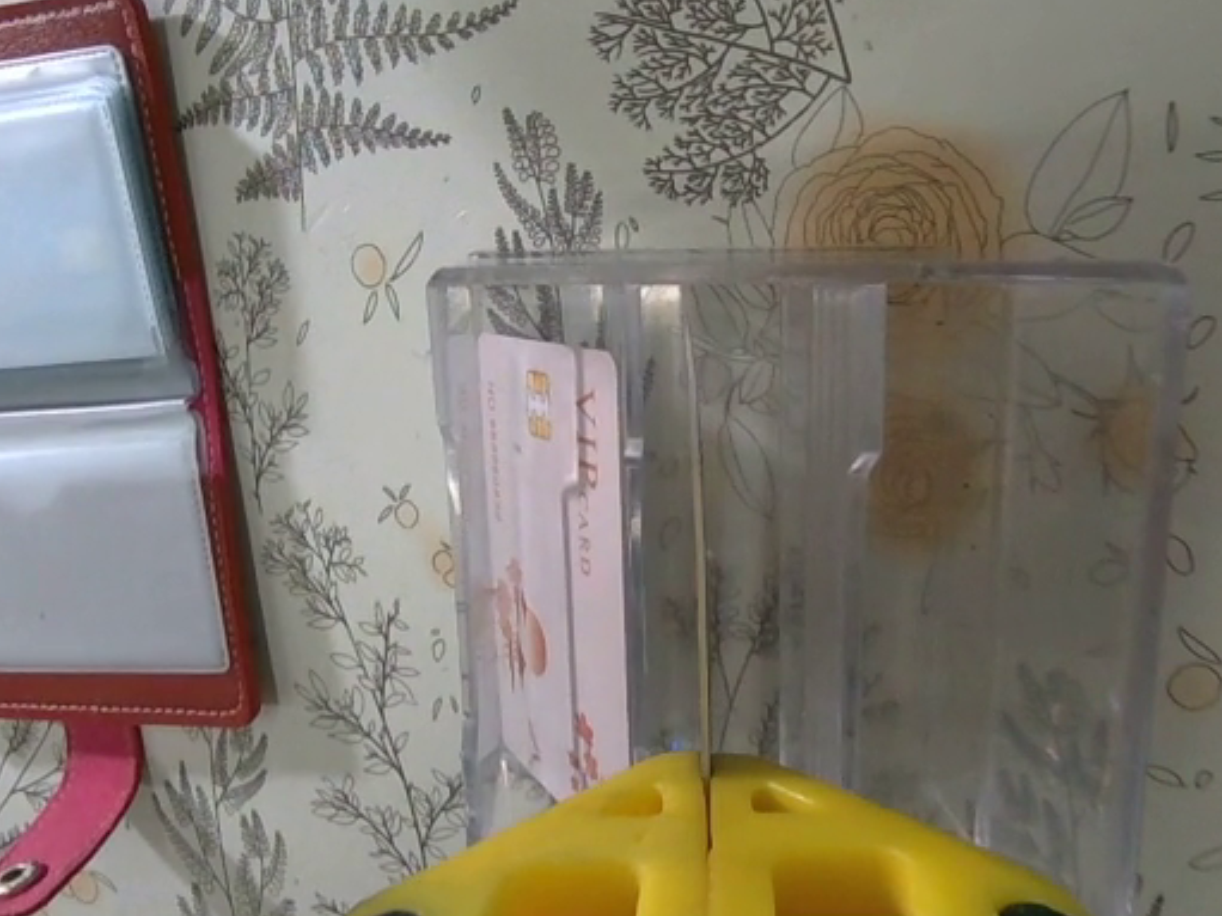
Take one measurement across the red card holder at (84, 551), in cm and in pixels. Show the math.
True span ~ 18.5 cm
Opposite edges: (37, 1), (101, 840)
Span in the image = sqrt((101 - 37)**2 + (840 - 1)**2) = 841 px
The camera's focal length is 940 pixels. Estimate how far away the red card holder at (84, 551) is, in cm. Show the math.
Depth = focal length * true span / span in the image = 940 * 18.5 / 841 = 20.7 cm
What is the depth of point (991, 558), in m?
0.173
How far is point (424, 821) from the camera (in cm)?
21.4
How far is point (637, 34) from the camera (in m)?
0.169
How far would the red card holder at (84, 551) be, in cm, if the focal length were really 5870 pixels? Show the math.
Depth = focal length * true span / span in the image = 5870 * 18.5 / 841 = 129.1 cm
